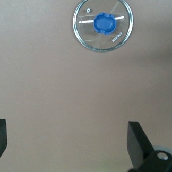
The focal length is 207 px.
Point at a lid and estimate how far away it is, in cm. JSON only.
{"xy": [102, 22], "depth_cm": 55.7}
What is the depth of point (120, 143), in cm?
67.7
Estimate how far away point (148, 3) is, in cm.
58.9
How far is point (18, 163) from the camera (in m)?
0.702
